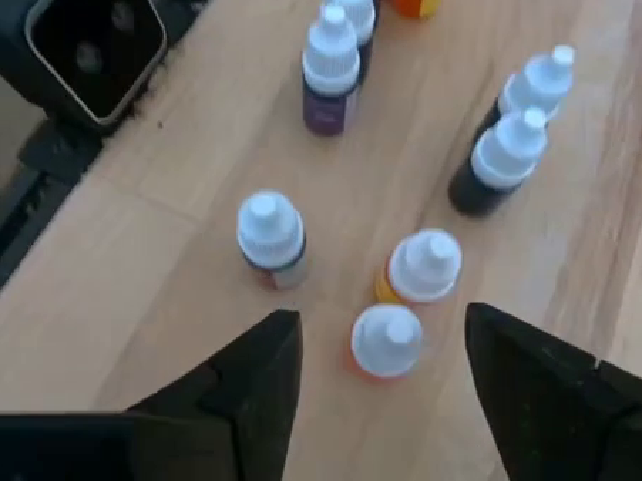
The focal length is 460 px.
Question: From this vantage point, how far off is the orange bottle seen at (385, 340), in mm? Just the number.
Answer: 108

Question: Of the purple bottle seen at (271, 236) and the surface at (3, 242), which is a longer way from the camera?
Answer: surface at (3, 242)

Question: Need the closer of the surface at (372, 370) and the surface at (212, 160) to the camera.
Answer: surface at (372, 370)

